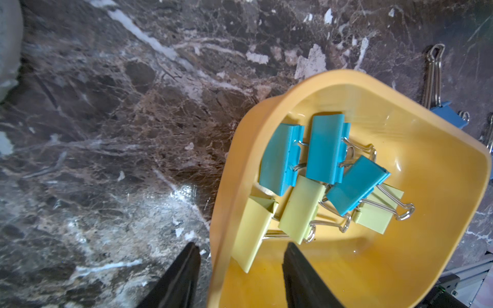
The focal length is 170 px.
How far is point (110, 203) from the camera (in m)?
0.119
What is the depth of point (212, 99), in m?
0.124
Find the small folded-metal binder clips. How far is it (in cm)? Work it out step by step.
Location: (323, 149)
Opposite edges: (338, 182), (346, 122)
Size in the image = √((346 - 338)² + (182 - 122)²) = 61 px
Actual size ≈ 4.6 cm
Distance from the camera = focal length × actual size / size in the image = 170 × 4.6 / 61 = 12.8 cm
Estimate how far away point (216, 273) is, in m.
0.081
